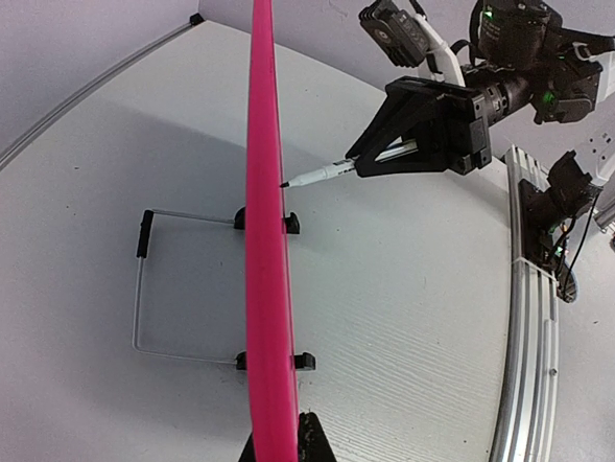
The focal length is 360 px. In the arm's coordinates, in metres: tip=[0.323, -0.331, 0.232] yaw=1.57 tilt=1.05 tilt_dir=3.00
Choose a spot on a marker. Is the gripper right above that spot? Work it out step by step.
Marker: pixel (339, 167)
Where the gripper would land: (232, 443)
Offset right in the picture ≈ 0.053 m
Offset up in the picture ≈ 0.183 m
Picture right, in the arm's axes = (cos(yaw), sin(yaw)) = (cos(1.57), sin(1.57)) = (0.001, 1.000)
Picture up, in the arm's axes = (-sin(yaw), cos(yaw)) = (-1.000, 0.001)
Move = offset right × picture right + offset up × picture up = 0.053 × (0.001, 1.000) + 0.183 × (-1.000, 0.001) = (-0.183, 0.053) m
Goal = tip + move = (0.323, -0.331) + (-0.183, 0.053) = (0.140, -0.278) m
Length of the move = √((-0.183)² + 0.053²) = 0.191 m
Lined up (within 0.02 m)? 0.191 ≥ 0.02, so no
